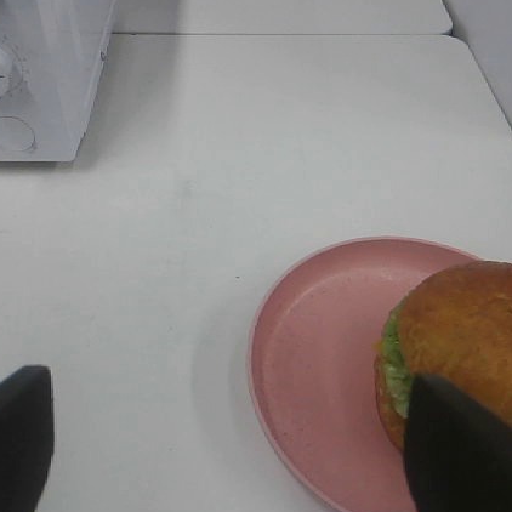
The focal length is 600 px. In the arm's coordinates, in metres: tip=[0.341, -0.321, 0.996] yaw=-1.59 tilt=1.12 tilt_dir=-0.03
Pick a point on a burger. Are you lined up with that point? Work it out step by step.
Burger: pixel (490, 343)
Where the gripper would land if lowered straight down: below the image
Gap right in the image: about 0.130 m
Gap up in the image: about 0.113 m
Image right, in the arm's axes = (cos(yaw), sin(yaw)) = (cos(-1.59), sin(-1.59)) = (-0.019, -1.000)
Image up, in the arm's axes = (-sin(yaw), cos(yaw)) = (1.000, -0.019)
Move = gap right * image right + gap up * image up = 0.130 * (-0.019, -1.000) + 0.113 * (1.000, -0.019) = (0.111, -0.132) m
New position = tip + move = (0.341, -0.321) + (0.111, -0.132) = (0.452, -0.453) m
Distance to move = sqrt(0.111^2 + (-0.132)^2) = 0.172 m
Lined up (within 0.02 m)? 0.172 >= 0.02, so no
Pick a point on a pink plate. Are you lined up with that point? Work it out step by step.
Pink plate: pixel (316, 373)
Where the gripper would land if lowered straight down: below the image
Gap right in the image: about 0.059 m
Gap up in the image: about 0.152 m
Image right, in the arm's axes = (cos(yaw), sin(yaw)) = (cos(-1.59), sin(-1.59)) = (-0.019, -1.000)
Image up, in the arm's axes = (-sin(yaw), cos(yaw)) = (1.000, -0.019)
Move = gap right * image right + gap up * image up = 0.059 * (-0.019, -1.000) + 0.152 * (1.000, -0.019) = (0.151, -0.062) m
New position = tip + move = (0.341, -0.321) + (0.151, -0.062) = (0.492, -0.383) m
Distance to move = sqrt(0.151^2 + (-0.062)^2) = 0.163 m
Lined up (within 0.02 m)? 0.163 >= 0.02, so no
